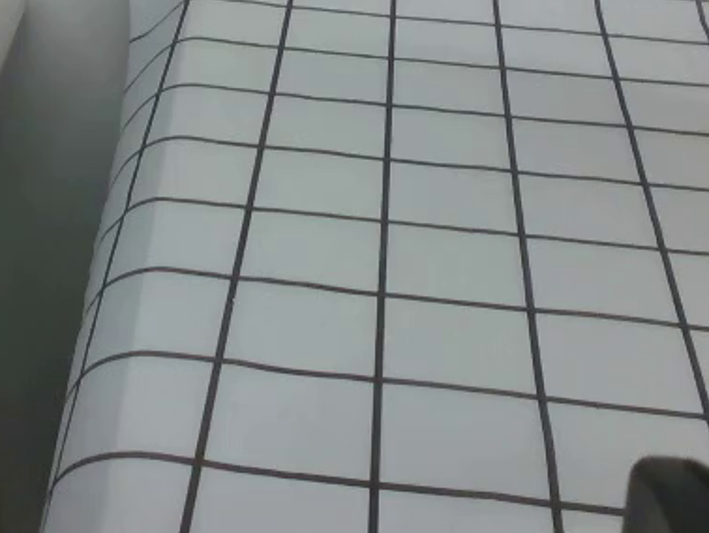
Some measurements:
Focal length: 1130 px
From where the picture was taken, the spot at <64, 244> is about 26 in away.
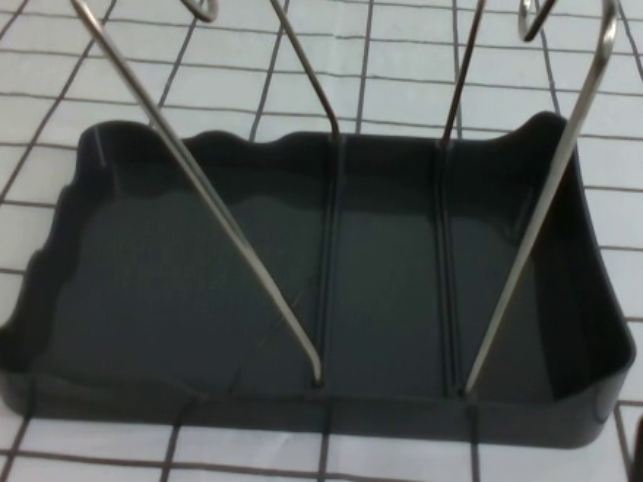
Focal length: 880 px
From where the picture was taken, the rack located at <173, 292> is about 14 in away.
